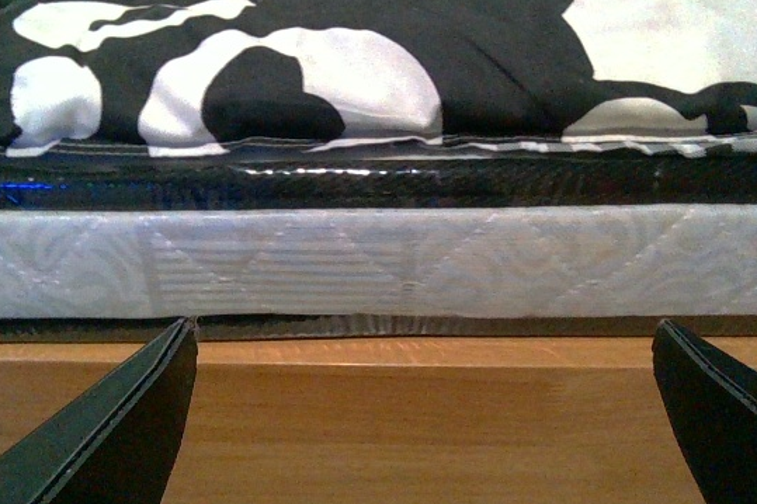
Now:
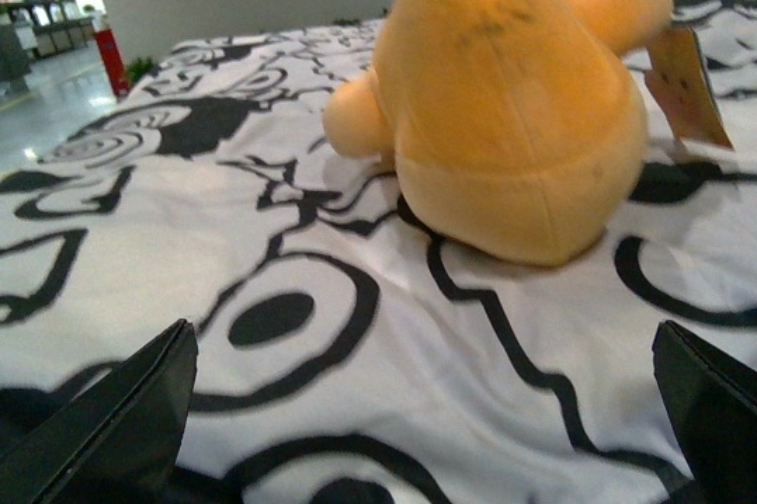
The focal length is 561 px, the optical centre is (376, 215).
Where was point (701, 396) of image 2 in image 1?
on the gripper
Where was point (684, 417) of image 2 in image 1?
on the gripper
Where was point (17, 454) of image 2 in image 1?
on the gripper
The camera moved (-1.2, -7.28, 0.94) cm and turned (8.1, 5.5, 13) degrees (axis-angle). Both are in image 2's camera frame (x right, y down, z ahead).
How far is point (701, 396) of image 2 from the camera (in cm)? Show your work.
Same point in image 1: it moves with the camera, so can't triangulate
Depth ≈ 8.7 cm
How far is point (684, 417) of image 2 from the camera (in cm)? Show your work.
Same point in image 1: it moves with the camera, so can't triangulate
Depth ≈ 9.2 cm
